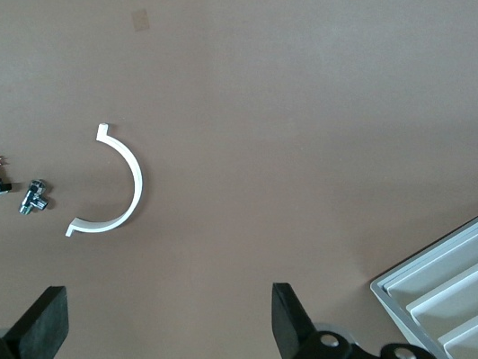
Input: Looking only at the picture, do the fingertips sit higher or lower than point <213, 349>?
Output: higher
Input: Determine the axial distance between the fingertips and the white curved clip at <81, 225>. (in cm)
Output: approx. 39.6 cm
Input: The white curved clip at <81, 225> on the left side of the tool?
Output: yep
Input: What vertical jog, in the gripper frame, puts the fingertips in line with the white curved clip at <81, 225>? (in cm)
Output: down: 7.7 cm
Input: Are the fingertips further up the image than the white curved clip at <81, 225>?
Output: nope
